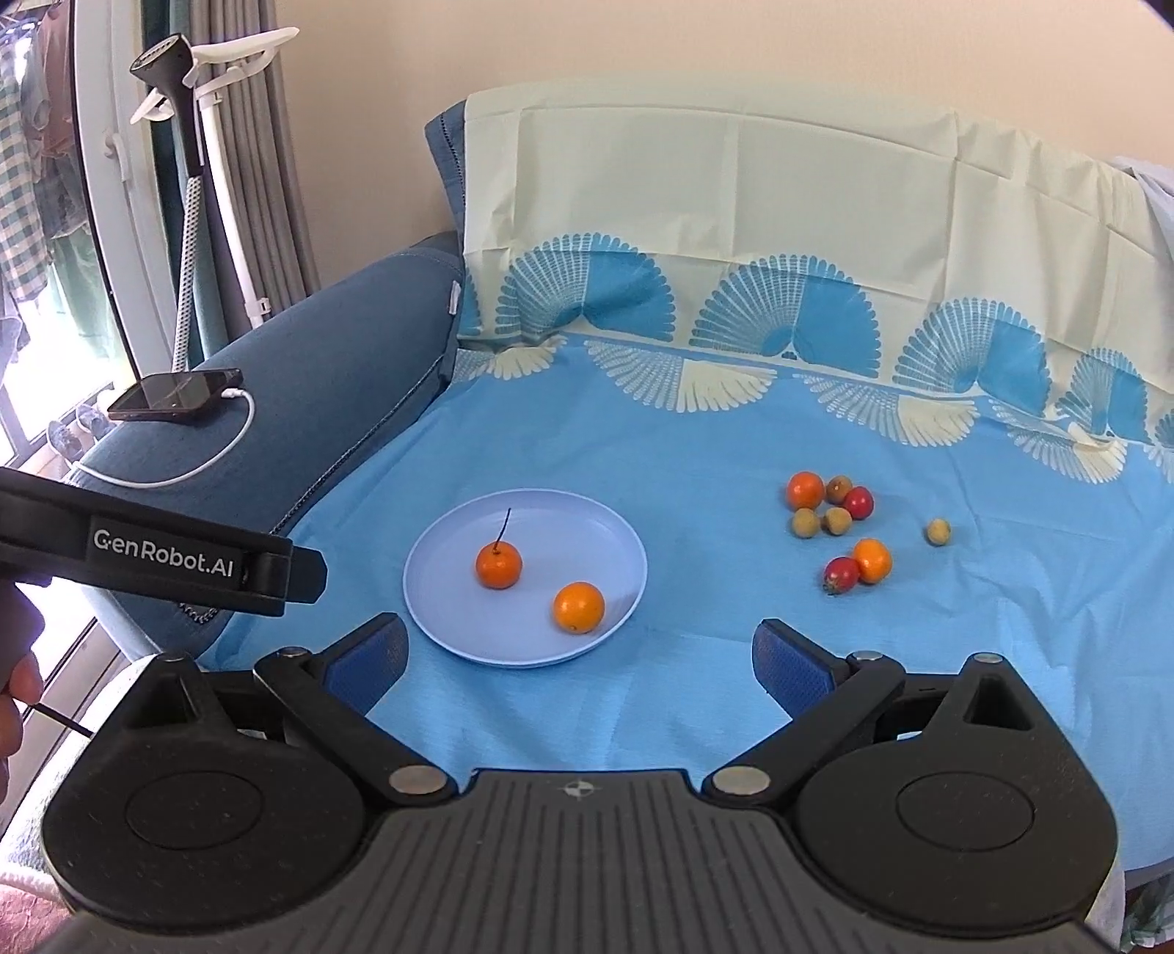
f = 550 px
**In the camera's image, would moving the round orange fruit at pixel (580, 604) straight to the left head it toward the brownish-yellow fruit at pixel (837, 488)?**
no

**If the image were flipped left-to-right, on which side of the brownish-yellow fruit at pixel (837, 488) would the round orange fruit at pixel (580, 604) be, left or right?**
right

